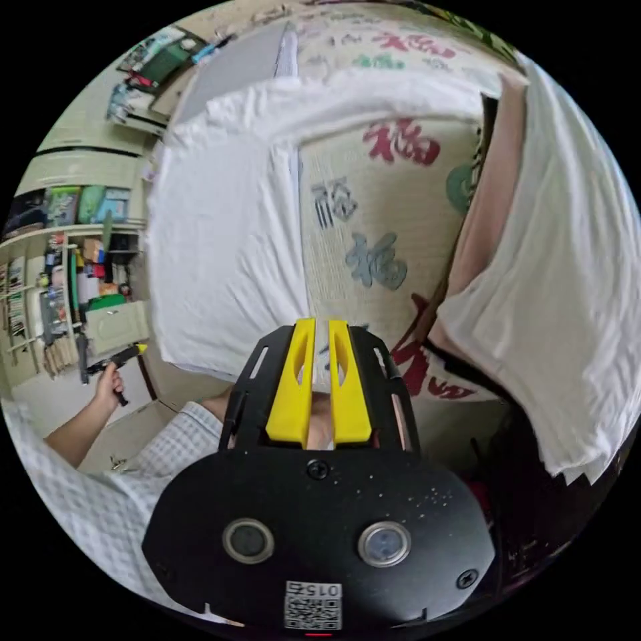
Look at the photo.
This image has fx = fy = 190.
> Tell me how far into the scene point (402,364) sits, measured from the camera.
343mm
